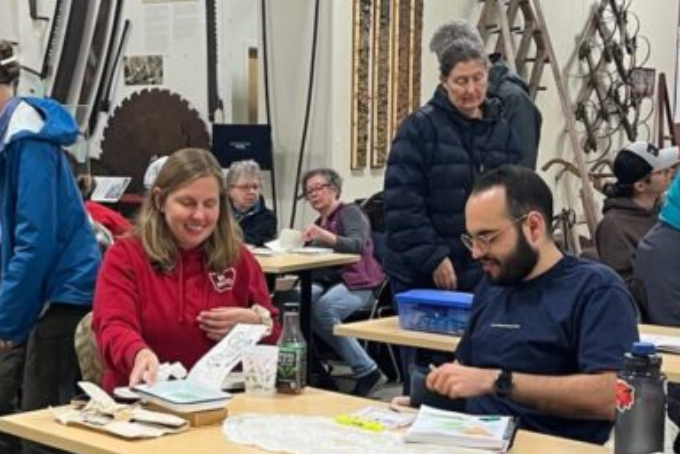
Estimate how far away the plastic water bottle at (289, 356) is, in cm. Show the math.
Edges: (294, 306), (290, 394)
Actual size ≈ 22.0 cm
Size in the image = √((294 - 290)² + (394 - 306)²) = 88 px
Focal length ≈ 1230 px
Distance = focal length × actual size / size in the image = 1230 × 22.0 / 88 = 307.5 cm
